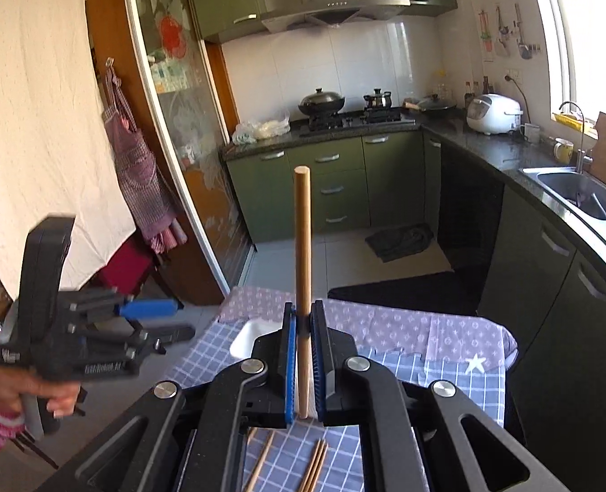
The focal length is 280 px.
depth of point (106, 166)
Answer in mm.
1011 millimeters
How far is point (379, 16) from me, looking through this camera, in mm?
1422 millimeters
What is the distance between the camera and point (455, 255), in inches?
54.2 inches
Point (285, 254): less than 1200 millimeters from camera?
No
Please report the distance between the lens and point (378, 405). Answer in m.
0.060 meters
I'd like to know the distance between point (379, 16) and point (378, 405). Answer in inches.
87.8 inches
